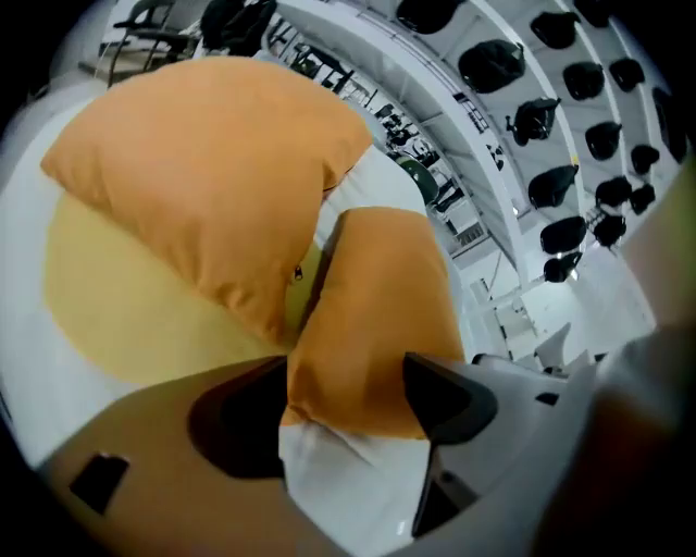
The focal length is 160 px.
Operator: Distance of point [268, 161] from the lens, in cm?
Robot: 11.4 cm
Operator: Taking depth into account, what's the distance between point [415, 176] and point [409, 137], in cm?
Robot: 470.1 cm
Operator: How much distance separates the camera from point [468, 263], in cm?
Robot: 116.6 cm
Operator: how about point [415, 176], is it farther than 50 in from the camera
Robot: no
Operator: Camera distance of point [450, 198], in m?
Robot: 2.386 m
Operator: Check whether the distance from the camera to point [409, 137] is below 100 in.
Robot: no
